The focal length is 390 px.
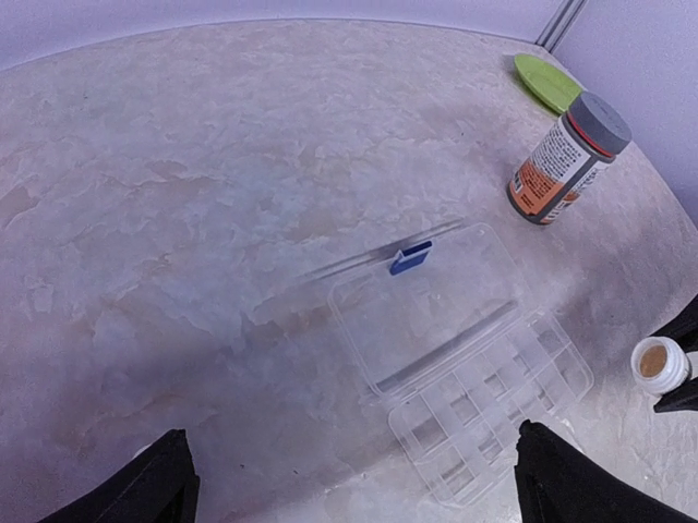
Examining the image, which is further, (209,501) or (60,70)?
(60,70)

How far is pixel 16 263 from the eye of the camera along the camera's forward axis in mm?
167

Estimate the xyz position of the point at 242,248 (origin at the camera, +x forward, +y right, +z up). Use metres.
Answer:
(0.214, -0.061, 0.007)

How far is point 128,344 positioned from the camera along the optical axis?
0.553 ft

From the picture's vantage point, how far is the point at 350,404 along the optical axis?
185 millimetres

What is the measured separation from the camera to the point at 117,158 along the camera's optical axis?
221 millimetres

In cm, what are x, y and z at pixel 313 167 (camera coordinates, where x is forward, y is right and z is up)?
(26.0, -2.5, 6.5)

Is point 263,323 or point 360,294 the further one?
point 360,294

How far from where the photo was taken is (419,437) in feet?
0.606

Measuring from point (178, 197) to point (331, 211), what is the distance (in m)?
0.097

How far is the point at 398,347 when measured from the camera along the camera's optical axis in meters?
0.209

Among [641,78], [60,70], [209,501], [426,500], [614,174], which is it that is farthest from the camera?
[641,78]

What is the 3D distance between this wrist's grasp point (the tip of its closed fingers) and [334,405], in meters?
0.092

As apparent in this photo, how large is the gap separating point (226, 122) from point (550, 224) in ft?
0.906

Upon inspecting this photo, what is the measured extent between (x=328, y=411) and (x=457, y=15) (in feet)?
1.947

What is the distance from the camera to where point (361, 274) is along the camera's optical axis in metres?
0.226

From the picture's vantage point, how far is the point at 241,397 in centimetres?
17.3

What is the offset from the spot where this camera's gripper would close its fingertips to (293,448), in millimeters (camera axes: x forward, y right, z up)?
(73, -28, -38)

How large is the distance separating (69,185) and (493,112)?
1.285 ft

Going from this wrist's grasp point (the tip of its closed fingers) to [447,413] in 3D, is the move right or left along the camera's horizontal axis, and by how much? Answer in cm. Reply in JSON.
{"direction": "right", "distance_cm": 5.2}

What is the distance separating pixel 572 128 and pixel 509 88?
23.3 centimetres

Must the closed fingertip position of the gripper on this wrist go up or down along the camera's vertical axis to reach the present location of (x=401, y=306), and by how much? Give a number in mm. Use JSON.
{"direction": "up", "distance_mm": 25}

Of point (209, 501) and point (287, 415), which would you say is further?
point (287, 415)

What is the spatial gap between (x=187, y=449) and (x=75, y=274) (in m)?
0.143

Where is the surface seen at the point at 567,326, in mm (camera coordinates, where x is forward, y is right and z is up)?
(251, 160, -47)

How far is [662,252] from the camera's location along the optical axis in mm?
352

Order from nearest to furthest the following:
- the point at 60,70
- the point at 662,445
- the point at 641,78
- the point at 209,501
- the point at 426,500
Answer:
the point at 209,501 < the point at 426,500 < the point at 662,445 < the point at 60,70 < the point at 641,78
